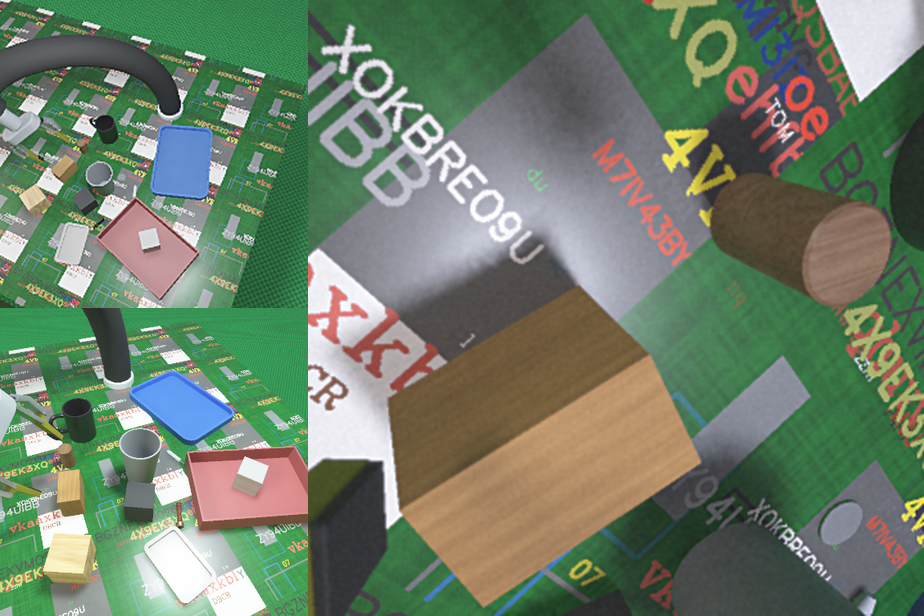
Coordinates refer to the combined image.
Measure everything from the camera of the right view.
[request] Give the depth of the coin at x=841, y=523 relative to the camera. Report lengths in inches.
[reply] 11.5 inches
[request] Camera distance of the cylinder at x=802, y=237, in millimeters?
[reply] 166 millimeters
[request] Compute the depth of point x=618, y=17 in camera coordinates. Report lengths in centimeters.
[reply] 17.5 centimeters
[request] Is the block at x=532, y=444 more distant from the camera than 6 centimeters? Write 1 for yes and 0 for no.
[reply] 1
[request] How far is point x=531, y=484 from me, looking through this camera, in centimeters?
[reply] 15.2 centimeters
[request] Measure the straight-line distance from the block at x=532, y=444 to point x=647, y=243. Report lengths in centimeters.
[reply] 8.3 centimeters
